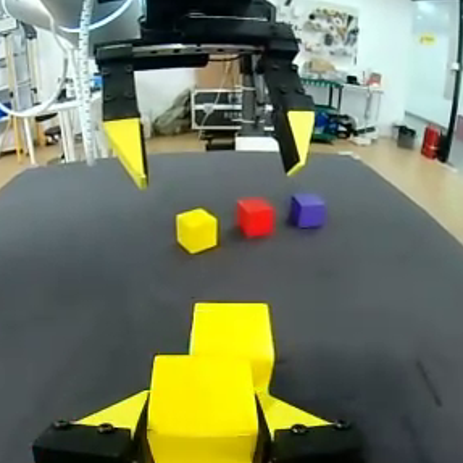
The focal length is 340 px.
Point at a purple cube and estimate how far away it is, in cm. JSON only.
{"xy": [307, 207], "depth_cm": 36.7}
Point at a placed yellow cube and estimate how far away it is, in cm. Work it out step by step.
Location: (234, 331)
Endpoints: (189, 346), (273, 346)
Span in the image = 273 - 189 = 84 px
True span ≈ 3.1 cm
Distance = focal length · true span / span in the image = 340 · 3.1 / 84 = 12.5 cm
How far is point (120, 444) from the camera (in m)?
0.069
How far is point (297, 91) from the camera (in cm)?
19.1
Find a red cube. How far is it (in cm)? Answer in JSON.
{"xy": [254, 210], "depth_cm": 35.0}
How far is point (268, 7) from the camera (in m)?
1.868
